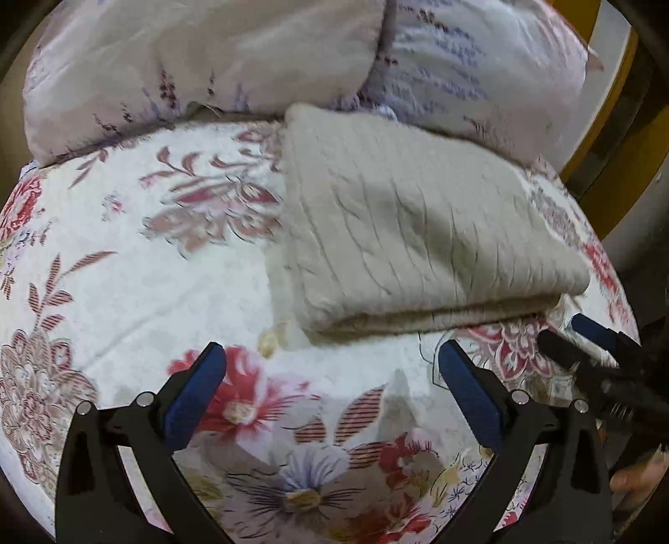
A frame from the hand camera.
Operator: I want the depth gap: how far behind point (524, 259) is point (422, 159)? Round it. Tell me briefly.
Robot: Just about 2 cm.
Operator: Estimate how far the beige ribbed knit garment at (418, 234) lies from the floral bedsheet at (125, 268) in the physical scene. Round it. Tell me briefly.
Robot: My estimate is 18 cm.
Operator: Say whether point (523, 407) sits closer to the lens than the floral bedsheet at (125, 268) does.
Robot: Yes.
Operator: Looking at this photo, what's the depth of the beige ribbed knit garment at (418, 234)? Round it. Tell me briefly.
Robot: Around 12 cm.
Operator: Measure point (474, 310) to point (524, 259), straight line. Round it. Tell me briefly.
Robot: Roughly 5 cm in a straight line.
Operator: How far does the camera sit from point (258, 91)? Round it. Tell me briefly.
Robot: Close to 22 cm.
